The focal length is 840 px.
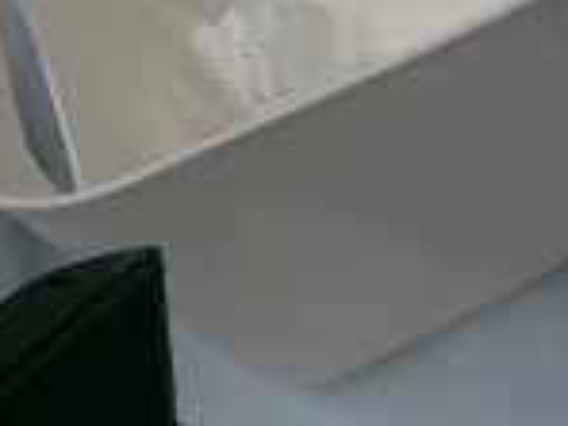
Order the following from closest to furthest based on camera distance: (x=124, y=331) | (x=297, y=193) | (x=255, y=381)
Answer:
(x=124, y=331)
(x=297, y=193)
(x=255, y=381)

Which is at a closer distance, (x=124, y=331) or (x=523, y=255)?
(x=124, y=331)

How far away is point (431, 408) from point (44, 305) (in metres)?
0.210

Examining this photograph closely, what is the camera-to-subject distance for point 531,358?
266 mm

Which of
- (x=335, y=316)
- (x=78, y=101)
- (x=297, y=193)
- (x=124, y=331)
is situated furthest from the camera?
(x=78, y=101)

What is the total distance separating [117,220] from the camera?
169mm

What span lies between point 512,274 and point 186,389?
12.3cm

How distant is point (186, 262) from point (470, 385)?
0.122m

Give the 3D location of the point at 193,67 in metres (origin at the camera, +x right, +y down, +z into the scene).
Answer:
(-0.034, -0.059, 0.358)

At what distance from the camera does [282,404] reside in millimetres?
291

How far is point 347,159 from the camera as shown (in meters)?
0.174

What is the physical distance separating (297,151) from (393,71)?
0.025 metres

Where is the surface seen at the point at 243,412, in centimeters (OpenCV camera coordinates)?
(-1.2, 6.8, 29.5)

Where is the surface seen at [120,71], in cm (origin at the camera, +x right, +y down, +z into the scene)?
(-5.4, -5.0, 31.4)

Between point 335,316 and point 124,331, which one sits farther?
point 335,316

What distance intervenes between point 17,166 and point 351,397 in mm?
133

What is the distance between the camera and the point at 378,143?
0.173 m

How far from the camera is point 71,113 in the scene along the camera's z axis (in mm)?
267

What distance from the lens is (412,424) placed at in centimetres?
27.1

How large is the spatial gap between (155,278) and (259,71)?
0.276m

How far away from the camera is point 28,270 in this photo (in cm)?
35.5

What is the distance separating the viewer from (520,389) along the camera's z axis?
262 mm

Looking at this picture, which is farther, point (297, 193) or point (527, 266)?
point (527, 266)
